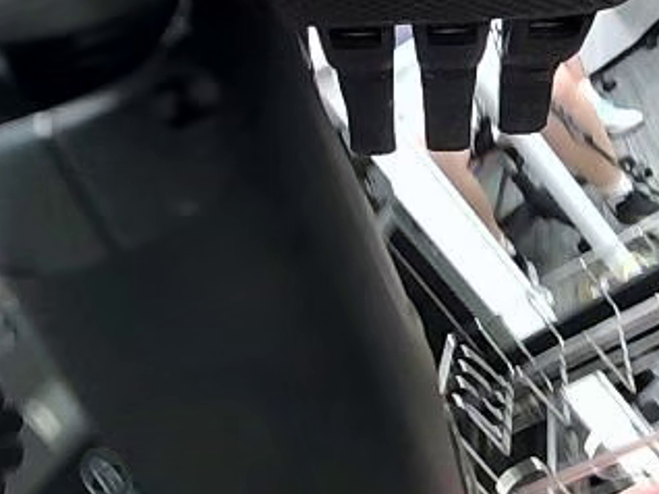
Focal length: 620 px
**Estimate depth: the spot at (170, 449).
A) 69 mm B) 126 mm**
A

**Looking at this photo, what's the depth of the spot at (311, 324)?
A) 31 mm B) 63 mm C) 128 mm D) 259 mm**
B

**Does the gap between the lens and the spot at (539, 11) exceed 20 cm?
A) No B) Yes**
A

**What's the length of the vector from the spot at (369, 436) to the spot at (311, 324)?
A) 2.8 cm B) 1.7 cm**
B

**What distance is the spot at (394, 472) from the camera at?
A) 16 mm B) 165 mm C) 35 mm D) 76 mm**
D

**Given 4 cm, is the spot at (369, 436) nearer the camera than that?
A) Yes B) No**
B

